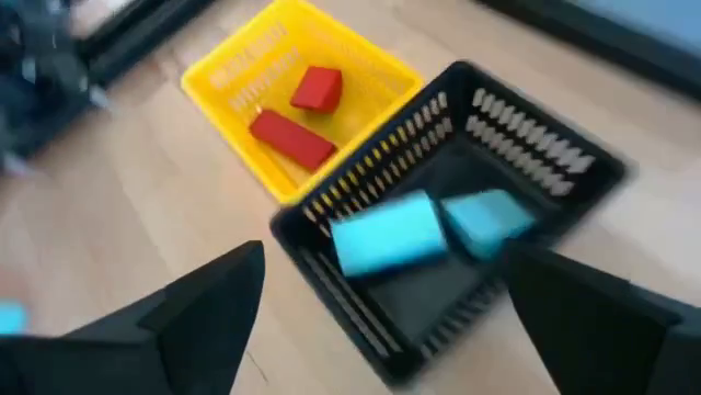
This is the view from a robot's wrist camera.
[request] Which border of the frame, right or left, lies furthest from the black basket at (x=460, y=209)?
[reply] left
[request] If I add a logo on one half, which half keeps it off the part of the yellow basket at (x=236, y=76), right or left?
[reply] right
